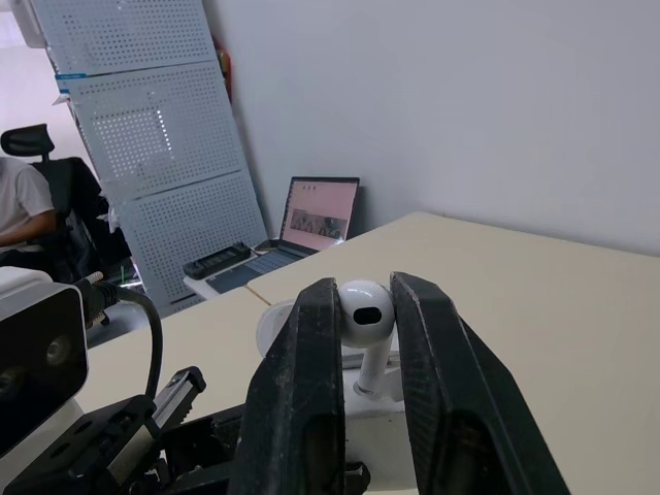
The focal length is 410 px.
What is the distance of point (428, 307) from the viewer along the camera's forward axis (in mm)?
78

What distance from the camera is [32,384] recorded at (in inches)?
4.29

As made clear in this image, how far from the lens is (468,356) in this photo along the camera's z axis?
0.07 meters

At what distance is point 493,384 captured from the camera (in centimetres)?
6.4

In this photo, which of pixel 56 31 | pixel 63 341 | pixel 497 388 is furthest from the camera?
pixel 56 31

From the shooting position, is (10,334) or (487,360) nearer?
(487,360)

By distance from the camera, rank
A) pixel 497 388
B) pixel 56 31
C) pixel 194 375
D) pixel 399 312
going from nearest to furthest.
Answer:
pixel 497 388 → pixel 399 312 → pixel 194 375 → pixel 56 31

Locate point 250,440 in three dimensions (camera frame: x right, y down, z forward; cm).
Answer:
(-1.2, 2.8, 5.9)

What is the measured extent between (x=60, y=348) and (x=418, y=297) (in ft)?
0.34

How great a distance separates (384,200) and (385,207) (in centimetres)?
1.7

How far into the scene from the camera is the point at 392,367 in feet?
0.36

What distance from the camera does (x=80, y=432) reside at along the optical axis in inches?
5.01

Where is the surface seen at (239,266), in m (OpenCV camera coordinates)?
(-0.258, 0.044, 1.128)

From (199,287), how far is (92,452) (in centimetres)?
99.9

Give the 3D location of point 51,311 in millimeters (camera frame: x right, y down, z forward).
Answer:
(-80, 17, 114)

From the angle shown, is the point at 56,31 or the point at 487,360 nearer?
the point at 487,360

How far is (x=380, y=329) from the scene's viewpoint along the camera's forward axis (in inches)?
3.67

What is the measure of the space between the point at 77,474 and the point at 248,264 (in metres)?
1.04

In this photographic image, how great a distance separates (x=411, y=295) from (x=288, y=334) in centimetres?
2.7

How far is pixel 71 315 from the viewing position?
120 mm

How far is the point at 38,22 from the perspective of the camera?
3.443 feet

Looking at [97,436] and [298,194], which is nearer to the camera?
[97,436]
